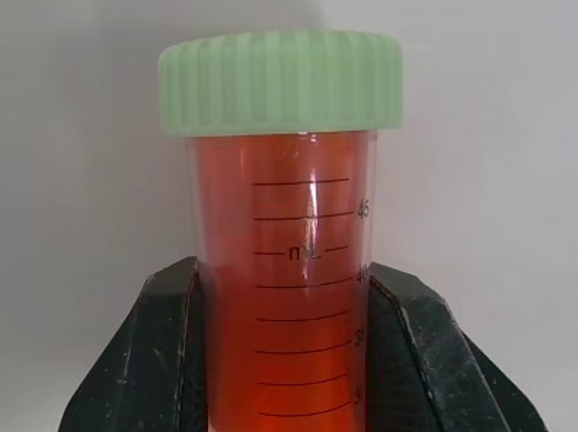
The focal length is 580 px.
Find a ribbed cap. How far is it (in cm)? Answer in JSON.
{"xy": [283, 82], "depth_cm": 7.1}
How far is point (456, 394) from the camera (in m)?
0.063
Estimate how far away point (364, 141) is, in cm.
7.9
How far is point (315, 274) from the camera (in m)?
0.078
